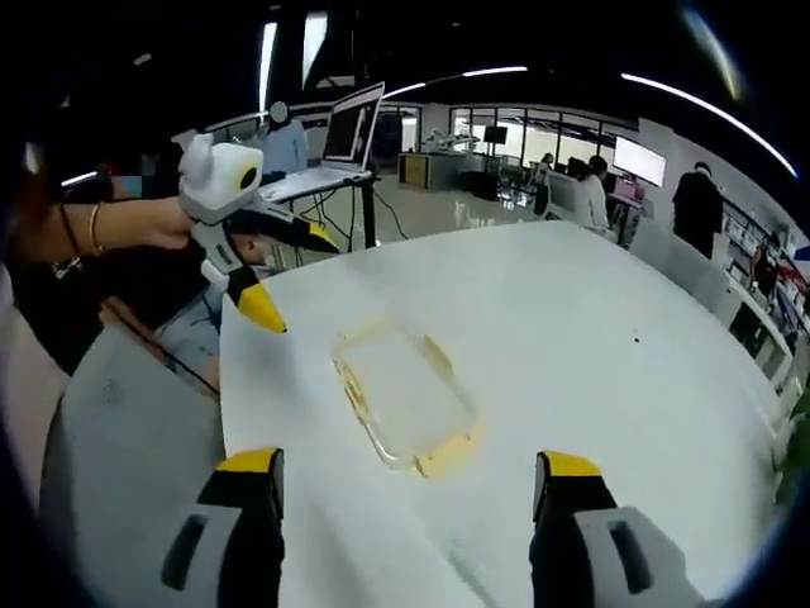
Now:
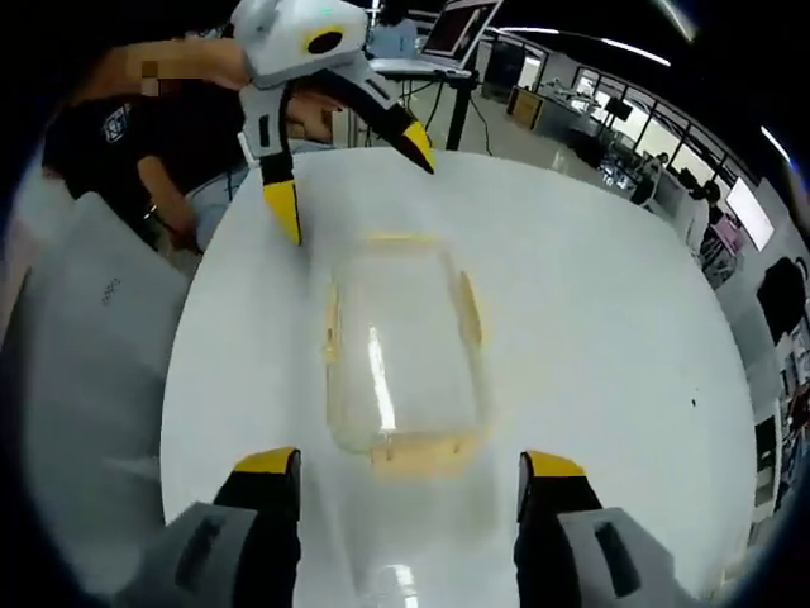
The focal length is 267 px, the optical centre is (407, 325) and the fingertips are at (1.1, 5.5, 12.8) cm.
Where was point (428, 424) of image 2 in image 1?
[443, 431]
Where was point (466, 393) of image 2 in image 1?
[458, 405]
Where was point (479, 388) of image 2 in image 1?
[466, 402]
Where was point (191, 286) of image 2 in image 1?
[220, 403]
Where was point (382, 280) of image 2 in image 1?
[370, 359]
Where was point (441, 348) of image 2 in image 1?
[429, 386]
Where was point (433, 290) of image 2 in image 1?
[407, 353]
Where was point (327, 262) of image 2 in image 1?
[323, 359]
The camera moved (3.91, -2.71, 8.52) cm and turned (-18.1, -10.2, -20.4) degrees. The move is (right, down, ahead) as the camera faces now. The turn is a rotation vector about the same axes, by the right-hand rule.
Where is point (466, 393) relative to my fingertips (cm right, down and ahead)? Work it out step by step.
In image 1: (458, 405)
Lens distortion: small
Corrected for the turn = (458, 405) rotated by (18.1, 10.2, 20.4) degrees = (488, 342)
Shift in y = 342 - 393 = -51 px
Pixels from centre = 342 - 325 = 17 px
Depth = (focal length * move down - pixels from centre * move ahead) / shift = (267 * (-2.71) - 17 * 8.52) / (-51) = (-723.57 - 144.84) / (-51) = -868.41 / (-51) = 17.0 cm
Right of the camera ≈ 3.9 cm
Down from the camera ≈ 4.5 cm
Offset = (right, down, depth) - fingertips = (3.9, 4.5, 17.0) - (1.1, 5.5, 12.8) = (2.8, -1.0, 4.2) cm
Would the fingertips close on that exact spot? no
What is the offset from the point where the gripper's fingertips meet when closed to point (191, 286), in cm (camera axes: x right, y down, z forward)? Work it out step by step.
In image 1: (220, 403)
Lens distortion: too large to triangulate
Depth by eye ≈ 19.9 cm
Right of the camera ≈ -21.3 cm
Down from the camera ≈ -3.8 cm
Offset = (right, down, depth) - fingertips = (-21.3, -3.8, 19.9) - (1.1, 5.5, 12.8) = (-22.4, -9.3, 7.1) cm
Would the fingertips close on that exact spot? no
